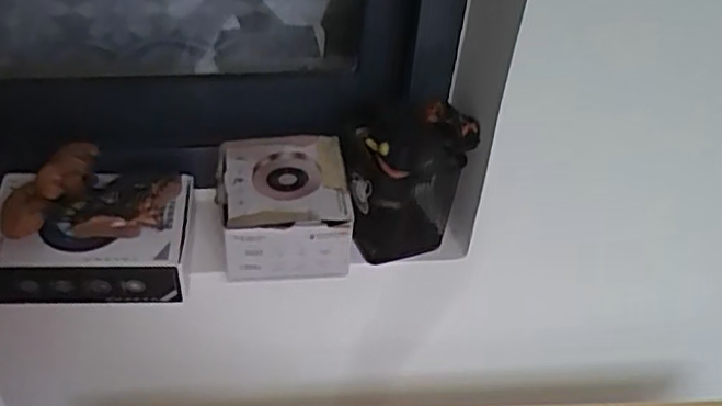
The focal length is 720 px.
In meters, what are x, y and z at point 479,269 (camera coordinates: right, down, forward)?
(0.104, 0.058, 0.641)

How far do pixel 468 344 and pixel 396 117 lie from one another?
0.250 m

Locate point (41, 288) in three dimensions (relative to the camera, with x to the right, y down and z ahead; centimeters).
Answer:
(-23.9, 6.3, 52.6)

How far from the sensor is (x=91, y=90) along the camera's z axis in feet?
1.963

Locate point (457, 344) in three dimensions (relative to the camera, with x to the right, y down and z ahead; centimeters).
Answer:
(9.2, 13.6, 69.8)

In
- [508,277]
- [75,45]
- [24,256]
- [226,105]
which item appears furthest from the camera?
[75,45]

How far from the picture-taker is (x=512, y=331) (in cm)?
70.5

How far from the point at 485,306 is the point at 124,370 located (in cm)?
34.7

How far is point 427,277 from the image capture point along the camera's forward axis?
63.7 cm

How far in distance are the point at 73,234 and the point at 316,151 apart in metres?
0.197

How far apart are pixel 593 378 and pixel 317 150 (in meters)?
0.391

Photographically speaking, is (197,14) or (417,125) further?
(197,14)

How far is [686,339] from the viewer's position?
0.806 meters

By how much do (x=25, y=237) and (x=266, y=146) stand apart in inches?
7.70

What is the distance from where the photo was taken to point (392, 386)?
72.2 cm

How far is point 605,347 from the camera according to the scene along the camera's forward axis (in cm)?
75.9

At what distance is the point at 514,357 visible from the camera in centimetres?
72.2

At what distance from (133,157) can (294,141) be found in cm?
13.8

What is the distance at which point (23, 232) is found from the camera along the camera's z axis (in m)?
0.501

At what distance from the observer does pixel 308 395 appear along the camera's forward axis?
714 mm

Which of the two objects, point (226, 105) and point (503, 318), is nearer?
point (226, 105)

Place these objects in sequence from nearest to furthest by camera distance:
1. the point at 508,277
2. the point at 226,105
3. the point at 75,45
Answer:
the point at 226,105
the point at 508,277
the point at 75,45

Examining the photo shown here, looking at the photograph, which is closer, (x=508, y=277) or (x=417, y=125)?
(x=417, y=125)
